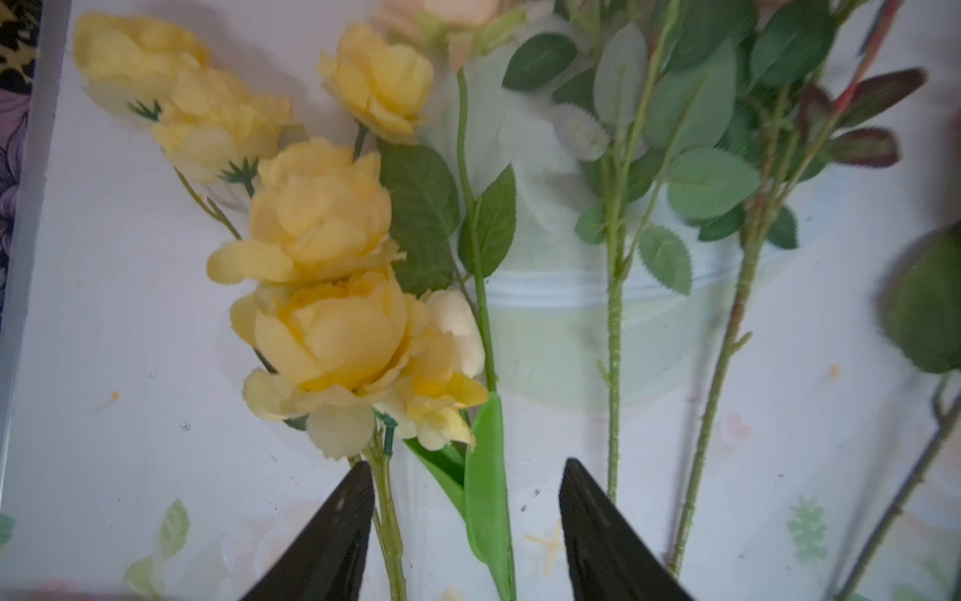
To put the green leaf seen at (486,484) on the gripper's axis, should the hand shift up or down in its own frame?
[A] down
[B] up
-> [A]
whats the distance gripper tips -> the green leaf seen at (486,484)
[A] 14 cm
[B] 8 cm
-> [B]
